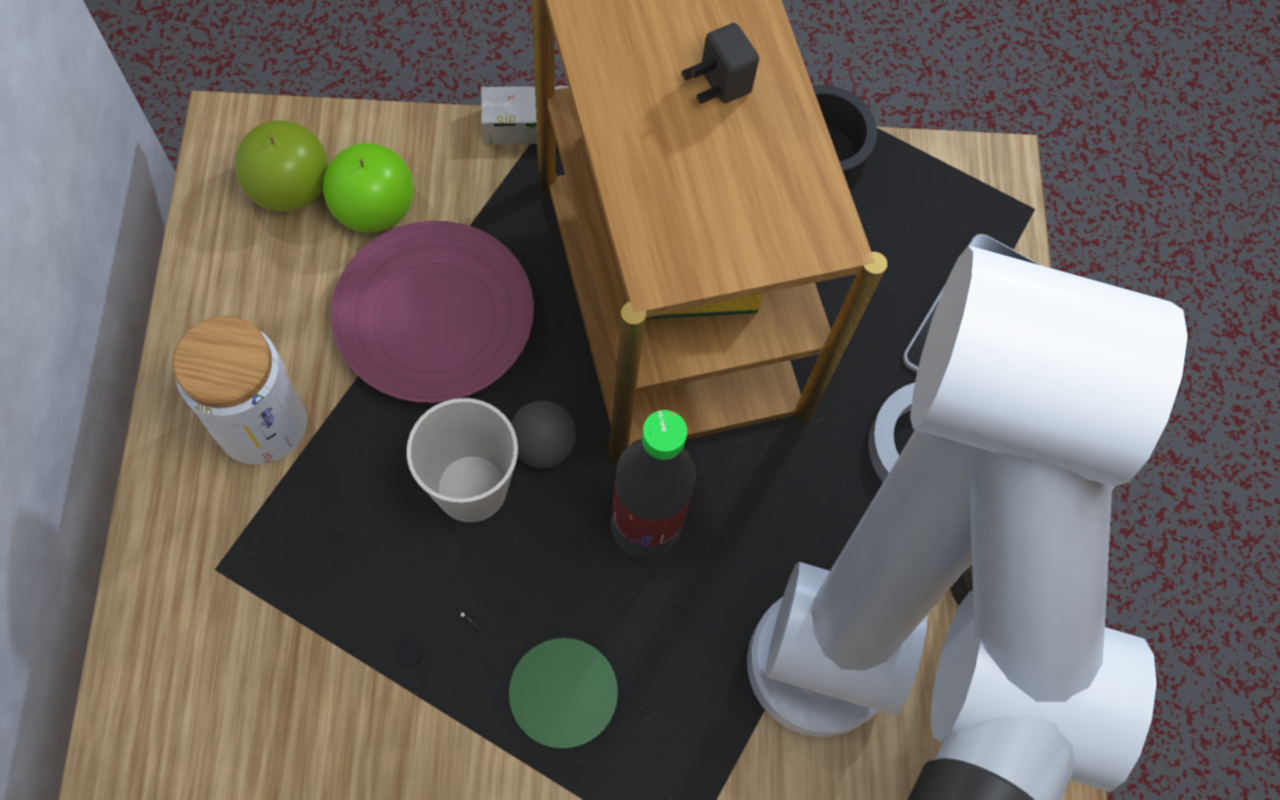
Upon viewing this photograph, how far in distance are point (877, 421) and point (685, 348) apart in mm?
217

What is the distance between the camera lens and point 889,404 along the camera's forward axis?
1108 millimetres

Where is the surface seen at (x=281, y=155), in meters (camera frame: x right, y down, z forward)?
(-0.314, -0.214, 1.111)

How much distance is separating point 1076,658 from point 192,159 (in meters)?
0.909

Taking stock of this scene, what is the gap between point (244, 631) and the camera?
1.031m

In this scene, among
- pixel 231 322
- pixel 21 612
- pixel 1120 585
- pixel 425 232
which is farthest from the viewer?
pixel 1120 585

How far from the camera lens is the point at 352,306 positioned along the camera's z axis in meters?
1.125

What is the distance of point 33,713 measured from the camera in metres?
1.078

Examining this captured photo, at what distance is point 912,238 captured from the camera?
1.198 meters

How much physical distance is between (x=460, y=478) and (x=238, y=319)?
0.229m

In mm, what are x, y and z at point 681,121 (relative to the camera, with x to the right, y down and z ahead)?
(29, -197, 896)

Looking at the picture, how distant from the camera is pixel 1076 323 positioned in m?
0.553

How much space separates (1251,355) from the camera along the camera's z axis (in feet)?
6.411

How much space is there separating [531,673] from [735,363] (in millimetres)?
301

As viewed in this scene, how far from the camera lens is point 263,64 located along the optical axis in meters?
2.055

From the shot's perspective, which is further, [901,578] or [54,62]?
[54,62]

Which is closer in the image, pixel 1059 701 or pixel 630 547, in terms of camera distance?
pixel 1059 701
